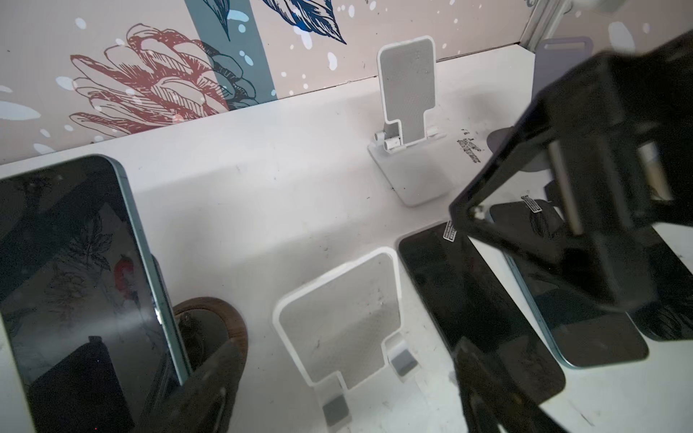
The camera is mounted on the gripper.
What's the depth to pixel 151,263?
141 millimetres
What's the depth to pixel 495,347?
195 millimetres
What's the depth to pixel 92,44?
326 millimetres
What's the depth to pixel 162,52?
357 millimetres
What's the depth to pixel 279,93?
449 millimetres
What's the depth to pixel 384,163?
317 millimetres
